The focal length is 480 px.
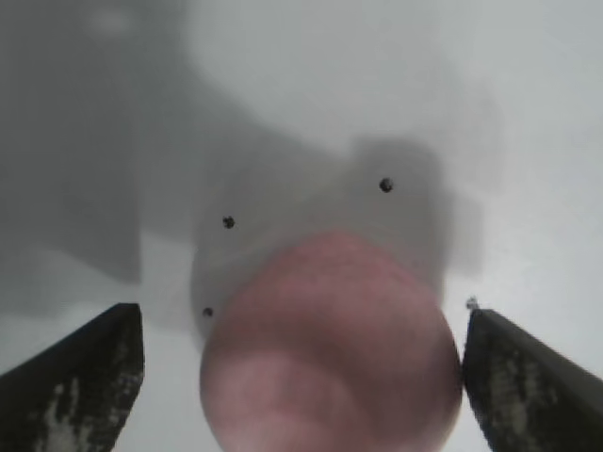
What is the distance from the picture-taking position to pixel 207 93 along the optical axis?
12.9 centimetres

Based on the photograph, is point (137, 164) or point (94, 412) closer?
point (94, 412)

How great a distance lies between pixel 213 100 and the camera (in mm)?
129

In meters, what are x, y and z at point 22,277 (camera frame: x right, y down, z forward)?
(-0.080, 0.017, 0.138)

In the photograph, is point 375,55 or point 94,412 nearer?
point 94,412

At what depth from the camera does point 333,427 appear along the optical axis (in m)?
0.102

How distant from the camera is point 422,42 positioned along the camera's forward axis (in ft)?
0.410

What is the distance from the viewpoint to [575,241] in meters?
0.133

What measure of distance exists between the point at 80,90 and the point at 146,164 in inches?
0.97

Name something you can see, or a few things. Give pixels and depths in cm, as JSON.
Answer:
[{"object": "peach", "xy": [330, 344], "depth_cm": 10.6}]

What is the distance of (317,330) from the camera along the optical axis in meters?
0.108

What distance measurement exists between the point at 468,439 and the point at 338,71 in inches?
4.44

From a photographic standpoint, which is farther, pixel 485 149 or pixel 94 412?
pixel 485 149

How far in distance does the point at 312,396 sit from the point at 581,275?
84 mm

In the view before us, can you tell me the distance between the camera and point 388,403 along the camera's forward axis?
0.104 metres

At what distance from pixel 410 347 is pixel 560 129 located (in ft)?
0.233

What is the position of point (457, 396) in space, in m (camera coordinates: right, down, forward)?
(0.036, 0.043, 0.114)

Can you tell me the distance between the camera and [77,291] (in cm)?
13.8
